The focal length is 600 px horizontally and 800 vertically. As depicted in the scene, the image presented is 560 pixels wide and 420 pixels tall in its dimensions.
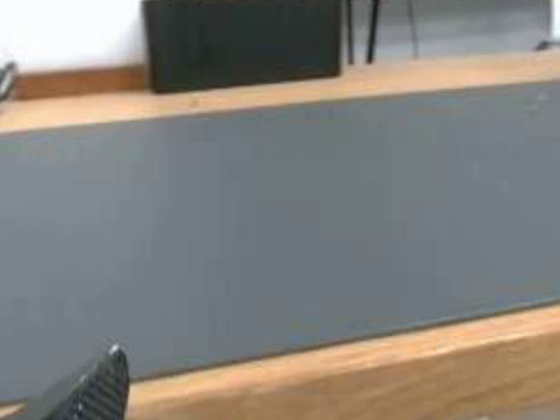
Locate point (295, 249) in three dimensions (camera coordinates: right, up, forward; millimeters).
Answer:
(7, -13, 253)

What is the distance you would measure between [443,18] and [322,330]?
2919 mm

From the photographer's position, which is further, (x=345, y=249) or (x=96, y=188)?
(x=96, y=188)

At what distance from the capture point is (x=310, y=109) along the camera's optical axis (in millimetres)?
534

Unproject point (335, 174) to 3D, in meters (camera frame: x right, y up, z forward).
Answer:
(0.034, 0.015, 0.348)

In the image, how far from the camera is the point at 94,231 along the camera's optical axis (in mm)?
295

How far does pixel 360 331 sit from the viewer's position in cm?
19.0

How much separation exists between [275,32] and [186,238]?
1.551ft

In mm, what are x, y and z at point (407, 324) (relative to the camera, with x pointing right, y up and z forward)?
(43, -29, 193)

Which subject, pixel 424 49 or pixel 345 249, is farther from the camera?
pixel 424 49

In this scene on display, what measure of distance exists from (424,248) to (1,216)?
223mm

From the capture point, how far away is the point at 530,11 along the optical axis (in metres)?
2.940

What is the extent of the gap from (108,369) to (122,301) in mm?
121

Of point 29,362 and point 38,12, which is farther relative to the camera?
point 38,12

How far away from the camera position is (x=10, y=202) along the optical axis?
34.7cm

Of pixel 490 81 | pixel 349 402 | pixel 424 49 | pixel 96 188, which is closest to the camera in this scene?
pixel 349 402

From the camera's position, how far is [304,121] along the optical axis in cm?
49.1

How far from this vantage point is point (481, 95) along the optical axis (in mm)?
543

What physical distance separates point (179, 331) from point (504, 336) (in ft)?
0.356

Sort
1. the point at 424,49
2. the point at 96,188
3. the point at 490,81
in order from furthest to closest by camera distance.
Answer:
the point at 424,49 > the point at 490,81 > the point at 96,188

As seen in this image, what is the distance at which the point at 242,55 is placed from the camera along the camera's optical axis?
71.3 cm

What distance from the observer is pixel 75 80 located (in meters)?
0.770

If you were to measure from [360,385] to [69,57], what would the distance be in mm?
680
